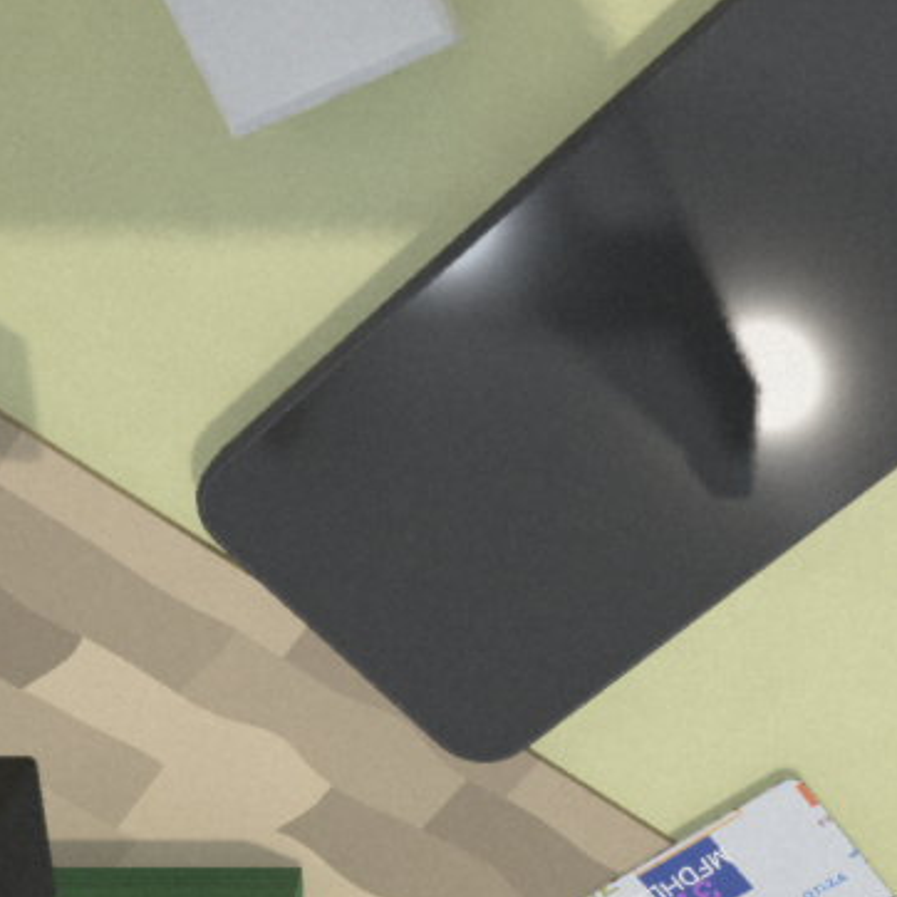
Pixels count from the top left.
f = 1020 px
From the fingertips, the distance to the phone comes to 8.2 cm.
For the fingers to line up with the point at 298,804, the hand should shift 4.1 cm left.
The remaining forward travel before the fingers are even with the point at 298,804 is 7.2 cm.
